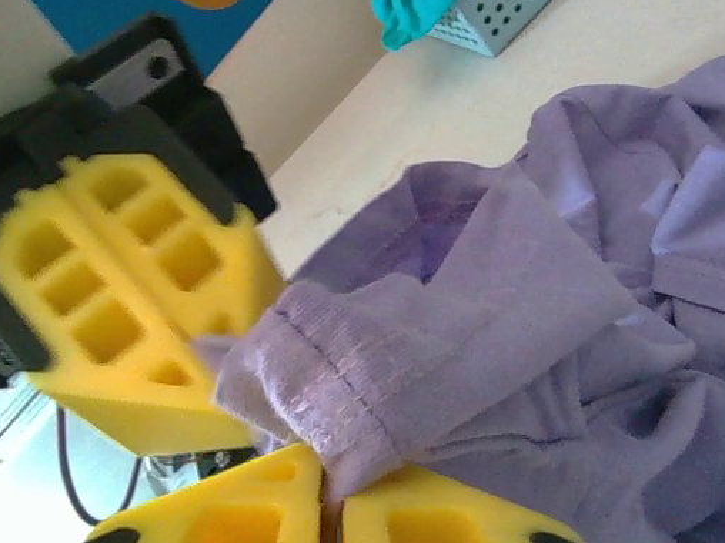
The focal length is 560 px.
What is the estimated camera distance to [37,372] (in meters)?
0.10

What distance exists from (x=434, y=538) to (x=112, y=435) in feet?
0.21

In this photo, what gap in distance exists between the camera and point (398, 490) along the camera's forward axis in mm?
74

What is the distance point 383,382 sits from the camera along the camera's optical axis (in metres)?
0.08

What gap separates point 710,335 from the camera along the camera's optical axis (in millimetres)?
270

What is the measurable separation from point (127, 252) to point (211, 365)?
0.03 meters

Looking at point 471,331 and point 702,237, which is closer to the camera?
point 471,331

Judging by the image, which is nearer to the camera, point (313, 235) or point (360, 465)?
point (360, 465)

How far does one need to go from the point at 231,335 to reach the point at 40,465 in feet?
2.66

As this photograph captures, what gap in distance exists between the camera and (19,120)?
0.12 m

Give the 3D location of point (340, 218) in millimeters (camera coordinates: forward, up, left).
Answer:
(588, 55, 24)

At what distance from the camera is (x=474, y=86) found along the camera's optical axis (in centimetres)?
55.8

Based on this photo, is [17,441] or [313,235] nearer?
[313,235]

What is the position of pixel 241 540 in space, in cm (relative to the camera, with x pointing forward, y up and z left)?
(7.1, -3.5, 1.6)

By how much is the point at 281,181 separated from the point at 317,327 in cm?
65.1

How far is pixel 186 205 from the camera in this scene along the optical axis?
10.8 cm

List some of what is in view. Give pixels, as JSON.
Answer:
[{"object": "lavender t-shirt", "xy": [557, 284]}]

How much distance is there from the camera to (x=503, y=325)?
0.10m
